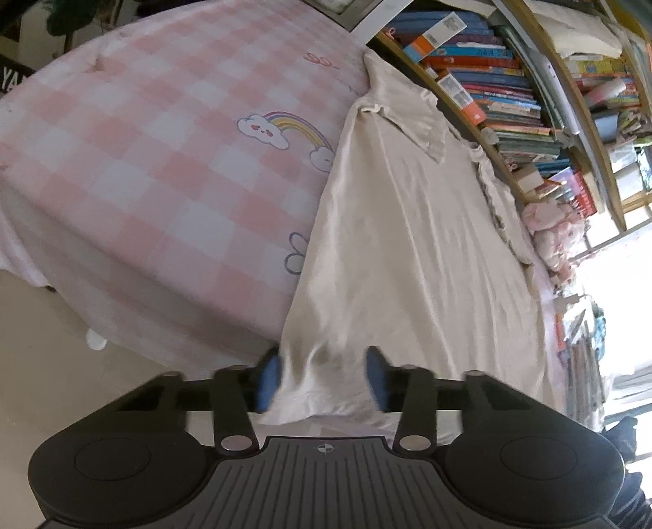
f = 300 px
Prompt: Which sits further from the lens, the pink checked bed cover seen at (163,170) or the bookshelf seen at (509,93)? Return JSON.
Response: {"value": "bookshelf"}

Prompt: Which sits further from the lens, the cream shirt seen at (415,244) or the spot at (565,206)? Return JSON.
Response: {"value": "spot at (565,206)"}

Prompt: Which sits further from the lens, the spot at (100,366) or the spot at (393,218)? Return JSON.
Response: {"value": "spot at (100,366)"}

